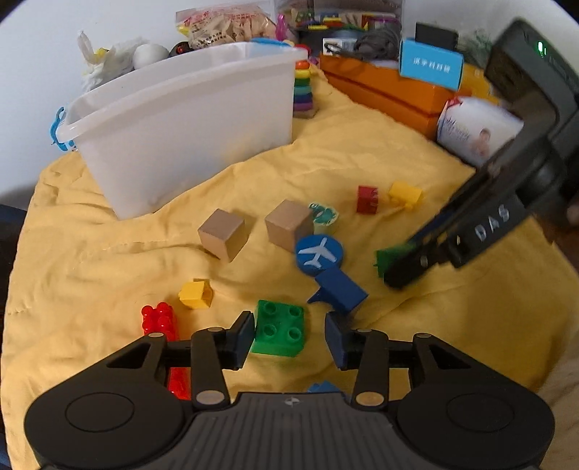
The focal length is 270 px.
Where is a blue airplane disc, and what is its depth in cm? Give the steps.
Pixel: (318, 254)
Endpoints: (296, 261), (341, 246)
Size in the image = √((341 - 296)² + (261 - 246)²) = 47 px
True size ≈ 3.9 cm
Distance from the camera = focal length · true size / size in the image = 270 · 3.9 / 47 = 22.4 cm
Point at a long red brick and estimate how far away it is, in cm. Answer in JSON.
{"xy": [159, 319], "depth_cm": 16.5}
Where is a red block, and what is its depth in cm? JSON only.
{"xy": [367, 199], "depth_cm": 23.9}
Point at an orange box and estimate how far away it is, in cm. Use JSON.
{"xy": [390, 94], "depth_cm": 37.1}
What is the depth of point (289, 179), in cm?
28.2
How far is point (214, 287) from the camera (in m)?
0.197
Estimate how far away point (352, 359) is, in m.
0.099
